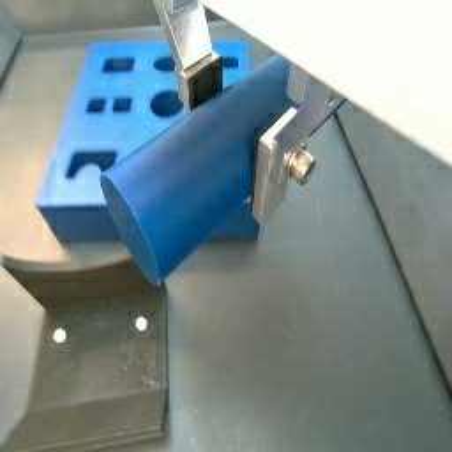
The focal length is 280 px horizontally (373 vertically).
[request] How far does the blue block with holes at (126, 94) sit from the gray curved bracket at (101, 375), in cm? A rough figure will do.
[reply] 25
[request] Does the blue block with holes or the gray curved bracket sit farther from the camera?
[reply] blue block with holes
